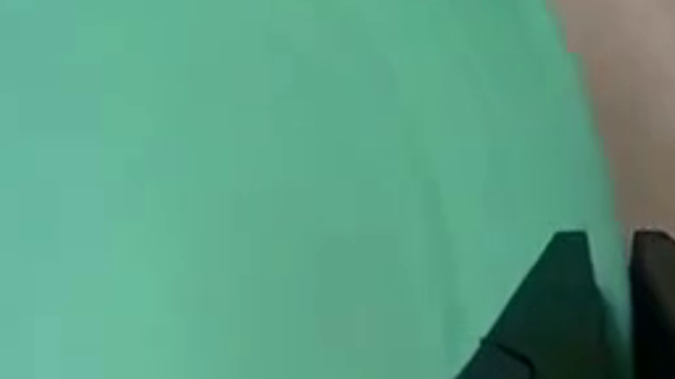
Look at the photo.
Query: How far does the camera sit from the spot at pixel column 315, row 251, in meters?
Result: 0.159 m.
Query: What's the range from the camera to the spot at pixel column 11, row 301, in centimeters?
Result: 20.3 cm.
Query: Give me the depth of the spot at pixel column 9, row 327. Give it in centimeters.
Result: 20.3 cm.
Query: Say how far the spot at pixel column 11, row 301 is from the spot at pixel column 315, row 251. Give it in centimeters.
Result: 7.9 cm.
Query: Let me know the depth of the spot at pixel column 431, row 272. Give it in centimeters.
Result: 14.2 cm.
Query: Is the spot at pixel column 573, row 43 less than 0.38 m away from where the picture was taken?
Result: Yes.
